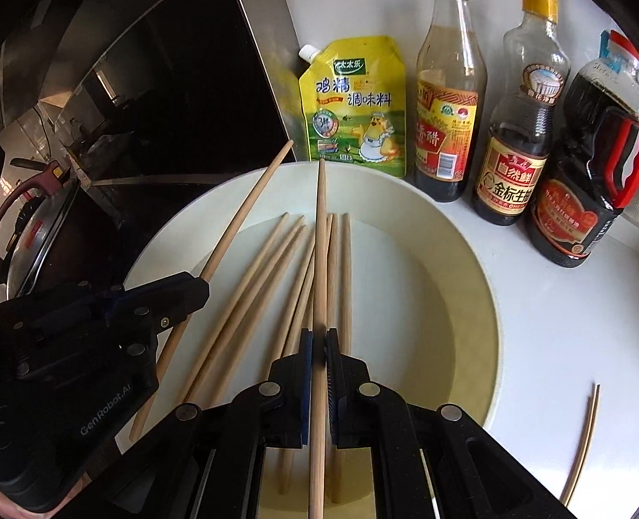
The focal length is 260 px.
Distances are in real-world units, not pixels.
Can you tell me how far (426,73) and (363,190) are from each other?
125 millimetres

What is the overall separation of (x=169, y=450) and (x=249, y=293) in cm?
17.4

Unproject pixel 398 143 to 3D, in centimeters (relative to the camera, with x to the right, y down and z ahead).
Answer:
(9.1, -13.6, 27.3)

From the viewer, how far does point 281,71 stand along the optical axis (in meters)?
0.228

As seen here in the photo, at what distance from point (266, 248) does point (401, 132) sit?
0.648ft

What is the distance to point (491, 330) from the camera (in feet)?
0.391

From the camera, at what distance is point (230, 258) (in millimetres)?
251

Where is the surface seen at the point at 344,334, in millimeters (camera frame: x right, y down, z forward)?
(18, 55, 186)

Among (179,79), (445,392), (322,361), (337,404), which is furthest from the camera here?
(179,79)

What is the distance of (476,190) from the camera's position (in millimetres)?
242

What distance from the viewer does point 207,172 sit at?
14.81 inches

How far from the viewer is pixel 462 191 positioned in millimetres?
259

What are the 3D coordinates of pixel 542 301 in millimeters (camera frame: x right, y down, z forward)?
(218, 36, 185)

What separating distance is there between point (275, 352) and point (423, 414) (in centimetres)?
13.4

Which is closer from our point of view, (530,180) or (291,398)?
(291,398)

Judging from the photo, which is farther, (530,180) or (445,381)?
(530,180)

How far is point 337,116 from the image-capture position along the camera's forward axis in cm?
27.7

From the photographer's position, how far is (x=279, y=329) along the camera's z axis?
199mm

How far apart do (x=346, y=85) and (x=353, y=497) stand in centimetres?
38.0

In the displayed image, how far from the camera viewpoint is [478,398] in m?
0.107

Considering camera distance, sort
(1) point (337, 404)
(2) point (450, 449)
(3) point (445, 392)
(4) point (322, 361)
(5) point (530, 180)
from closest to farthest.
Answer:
(2) point (450, 449) < (1) point (337, 404) < (4) point (322, 361) < (3) point (445, 392) < (5) point (530, 180)

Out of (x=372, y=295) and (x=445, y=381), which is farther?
(x=372, y=295)

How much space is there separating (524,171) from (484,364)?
178 mm
